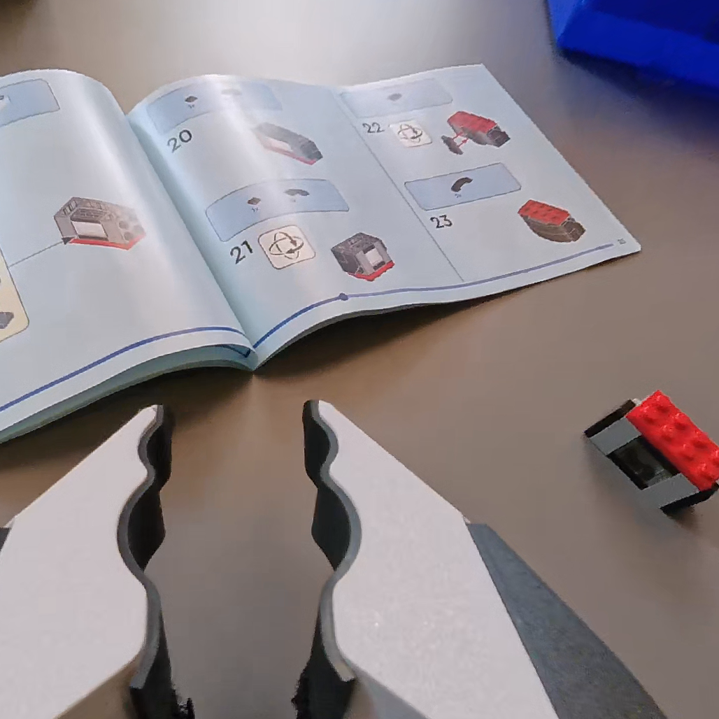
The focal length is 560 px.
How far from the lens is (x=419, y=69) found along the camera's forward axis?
1.058ft

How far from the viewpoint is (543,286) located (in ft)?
0.851

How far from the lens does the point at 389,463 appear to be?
11.1 centimetres

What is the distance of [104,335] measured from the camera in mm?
154

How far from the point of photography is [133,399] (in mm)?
170

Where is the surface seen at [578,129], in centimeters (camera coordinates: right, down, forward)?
(9.8, -10.4, 33.2)

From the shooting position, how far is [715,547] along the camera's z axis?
21.0 cm

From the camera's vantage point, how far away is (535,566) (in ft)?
0.601

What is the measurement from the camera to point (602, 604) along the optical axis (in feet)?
0.602

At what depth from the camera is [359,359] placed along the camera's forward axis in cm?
20.9
